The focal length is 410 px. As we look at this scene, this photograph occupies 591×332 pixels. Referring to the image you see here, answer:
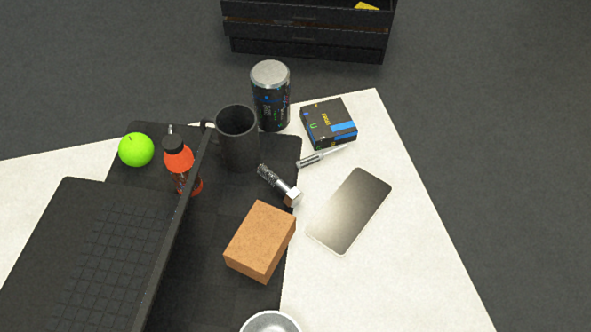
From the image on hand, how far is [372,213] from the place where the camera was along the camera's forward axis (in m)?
0.667

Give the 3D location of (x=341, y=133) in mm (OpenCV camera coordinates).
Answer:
(81, -57, 730)

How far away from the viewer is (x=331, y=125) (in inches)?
29.14

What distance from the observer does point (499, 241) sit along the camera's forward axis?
1.647m

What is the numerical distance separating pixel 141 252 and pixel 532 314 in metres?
1.447

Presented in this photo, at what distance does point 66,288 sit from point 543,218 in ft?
5.731

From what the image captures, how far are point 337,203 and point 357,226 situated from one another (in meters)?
0.051

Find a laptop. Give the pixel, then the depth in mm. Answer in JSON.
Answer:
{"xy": [77, 295], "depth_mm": 581}

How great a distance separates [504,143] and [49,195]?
184.8 centimetres

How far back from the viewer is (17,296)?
58.0 cm

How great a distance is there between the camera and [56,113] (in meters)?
2.009

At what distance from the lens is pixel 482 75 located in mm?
2159

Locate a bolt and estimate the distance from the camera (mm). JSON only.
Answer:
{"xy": [281, 186], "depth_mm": 672}

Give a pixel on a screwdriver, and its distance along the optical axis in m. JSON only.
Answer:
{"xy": [317, 157], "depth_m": 0.718}

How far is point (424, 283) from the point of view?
2.006 ft

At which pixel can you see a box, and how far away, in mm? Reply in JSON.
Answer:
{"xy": [260, 241], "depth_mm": 593}

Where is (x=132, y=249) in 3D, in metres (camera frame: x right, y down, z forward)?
(-0.249, 0.129, 0.622)

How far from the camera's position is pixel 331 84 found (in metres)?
2.121
